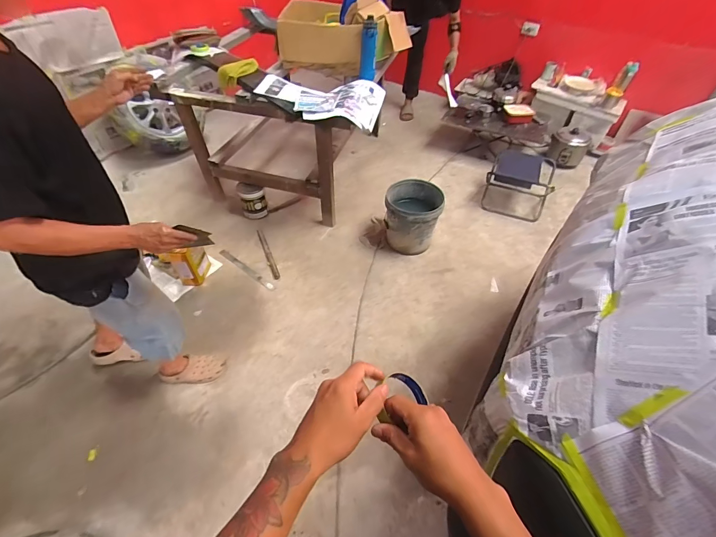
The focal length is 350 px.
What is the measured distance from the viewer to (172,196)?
7.534 ft

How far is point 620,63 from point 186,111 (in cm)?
255.9

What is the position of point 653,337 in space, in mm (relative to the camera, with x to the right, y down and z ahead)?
(390, 91, 462)

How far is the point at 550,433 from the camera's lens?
0.48 m

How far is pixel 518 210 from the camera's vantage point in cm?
225.7

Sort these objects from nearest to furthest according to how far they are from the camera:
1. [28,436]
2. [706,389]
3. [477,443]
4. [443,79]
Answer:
[706,389] < [477,443] < [28,436] < [443,79]

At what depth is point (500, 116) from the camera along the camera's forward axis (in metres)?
2.42

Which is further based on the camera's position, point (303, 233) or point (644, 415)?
point (303, 233)

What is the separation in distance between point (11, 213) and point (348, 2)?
160.8 centimetres

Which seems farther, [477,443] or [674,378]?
[477,443]

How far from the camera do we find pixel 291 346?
1595mm

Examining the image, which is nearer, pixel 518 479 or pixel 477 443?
pixel 518 479

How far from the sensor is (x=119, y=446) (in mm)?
1310

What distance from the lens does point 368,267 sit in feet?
6.33

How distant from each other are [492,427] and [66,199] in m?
0.95

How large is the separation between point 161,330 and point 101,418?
59.6cm

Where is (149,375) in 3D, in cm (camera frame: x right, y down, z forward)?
(-87.7, 44.9, 146.8)

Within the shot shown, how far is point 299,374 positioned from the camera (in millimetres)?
1446

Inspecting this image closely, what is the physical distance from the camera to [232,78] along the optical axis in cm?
167.8

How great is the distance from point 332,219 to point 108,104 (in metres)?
1.21

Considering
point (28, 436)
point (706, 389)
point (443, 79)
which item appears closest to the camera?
point (706, 389)

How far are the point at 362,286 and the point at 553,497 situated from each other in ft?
4.53

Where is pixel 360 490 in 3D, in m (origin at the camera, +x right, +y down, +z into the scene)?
(0.009, 0.783, 1.233)
